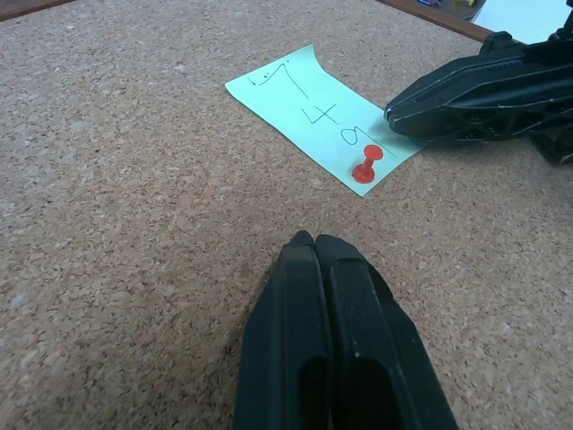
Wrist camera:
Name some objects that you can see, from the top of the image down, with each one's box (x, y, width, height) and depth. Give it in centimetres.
1. cork board: [0, 0, 573, 429]; 10.7 cm
2. green paper note: [226, 46, 196, 150]; 14.7 cm
3. red push pin: [352, 144, 31, 40]; 12.8 cm

